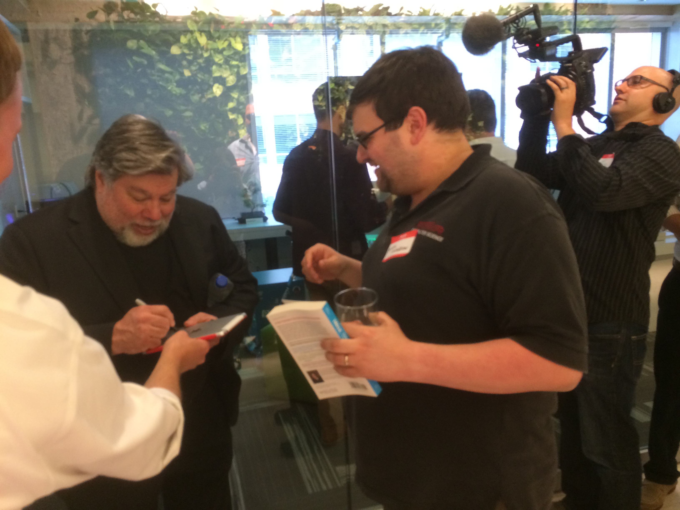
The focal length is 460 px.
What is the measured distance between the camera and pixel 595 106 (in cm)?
244

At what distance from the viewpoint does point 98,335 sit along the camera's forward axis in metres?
1.27

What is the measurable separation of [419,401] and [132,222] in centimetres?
99

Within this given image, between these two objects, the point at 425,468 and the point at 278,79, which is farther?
the point at 278,79

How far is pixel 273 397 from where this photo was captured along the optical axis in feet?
7.43

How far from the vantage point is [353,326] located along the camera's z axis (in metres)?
0.86

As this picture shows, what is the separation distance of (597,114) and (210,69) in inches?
60.6

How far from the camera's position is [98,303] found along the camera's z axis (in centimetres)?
136

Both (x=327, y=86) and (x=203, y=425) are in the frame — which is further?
(x=327, y=86)

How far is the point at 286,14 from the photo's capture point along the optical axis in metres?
1.96

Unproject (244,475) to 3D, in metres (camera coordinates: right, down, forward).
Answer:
(-0.45, 1.04, 2.18)

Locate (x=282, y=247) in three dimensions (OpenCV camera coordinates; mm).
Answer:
(-268, -36, 2158)

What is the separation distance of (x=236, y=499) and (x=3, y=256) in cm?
144

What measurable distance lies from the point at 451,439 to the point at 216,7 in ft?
6.04

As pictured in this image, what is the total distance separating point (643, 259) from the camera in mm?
1618

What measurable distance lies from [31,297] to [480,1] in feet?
7.85

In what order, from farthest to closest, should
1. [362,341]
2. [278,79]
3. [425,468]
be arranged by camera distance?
1. [278,79]
2. [425,468]
3. [362,341]

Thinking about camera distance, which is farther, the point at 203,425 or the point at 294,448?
the point at 294,448

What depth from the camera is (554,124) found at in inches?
63.6

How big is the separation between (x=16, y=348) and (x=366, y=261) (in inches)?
31.4

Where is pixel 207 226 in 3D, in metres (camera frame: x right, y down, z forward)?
(-0.46, -0.10, 1.62)

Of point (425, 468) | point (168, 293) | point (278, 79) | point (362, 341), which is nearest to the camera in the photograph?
point (362, 341)

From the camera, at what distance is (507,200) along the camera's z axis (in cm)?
89
